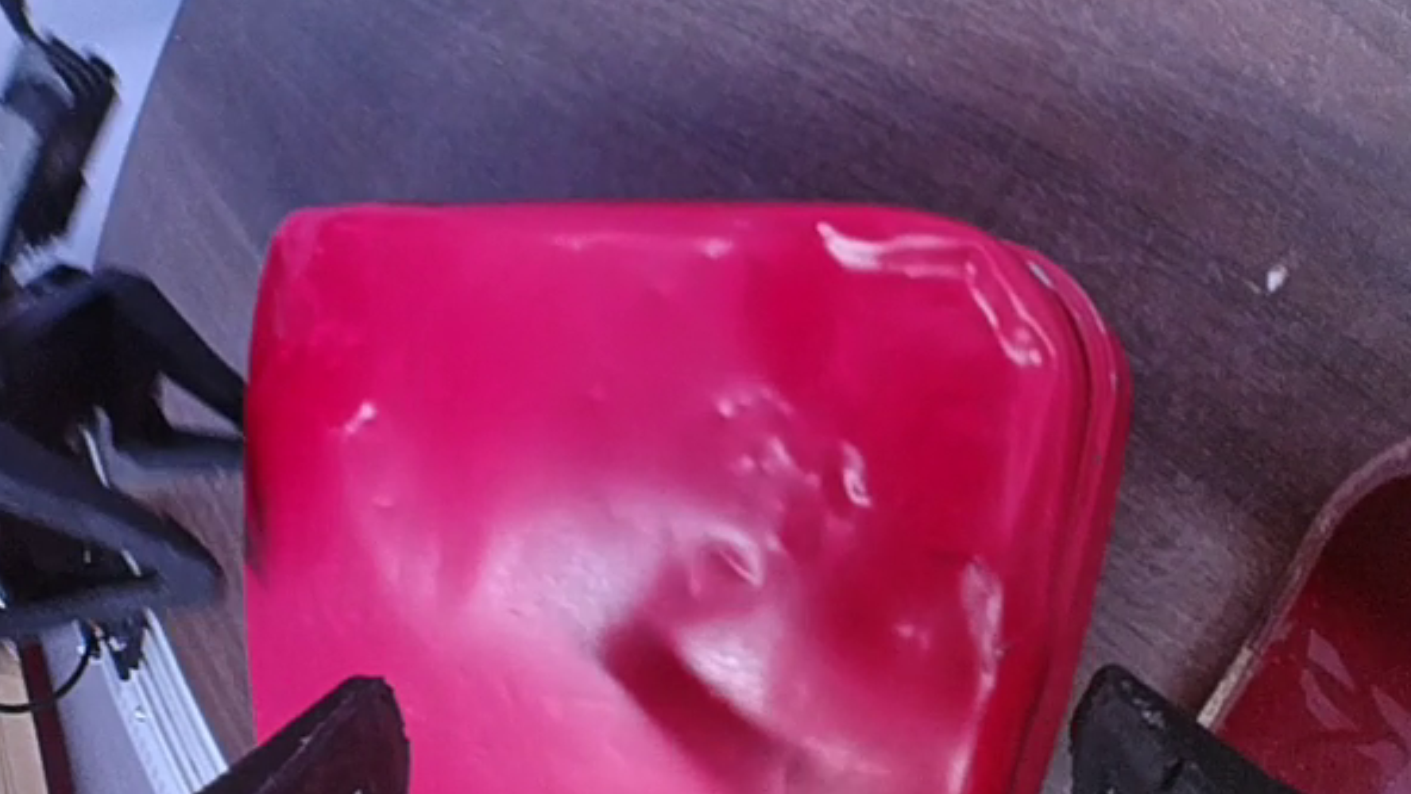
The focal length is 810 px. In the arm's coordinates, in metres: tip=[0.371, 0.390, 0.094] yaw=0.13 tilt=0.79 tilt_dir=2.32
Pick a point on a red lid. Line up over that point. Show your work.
Red lid: at (701, 516)
Spot straight below the gripper: (759, 717)
Gap right in the image ≈ -0.006 m
Gap up in the image ≈ 0.028 m
Image right, in the arm's axes = (cos(yaw), sin(yaw)) = (cos(0.13), sin(0.13)) = (0.992, 0.130)
Image up, in the arm's axes = (-sin(yaw), cos(yaw)) = (-0.130, 0.992)
Move = gap right × image right + gap up × image up = -0.006 × (0.992, 0.130) + 0.028 × (-0.130, 0.992) = (-0.010, 0.027) m
Target = tip + move = (0.371, 0.390) + (-0.010, 0.027) = (0.361, 0.417) m
Distance to move = √((-0.010)² + 0.027²) = 0.029 m
Lined up before the move (within 0.02 m)? 0.029 ≥ 0.02, so no
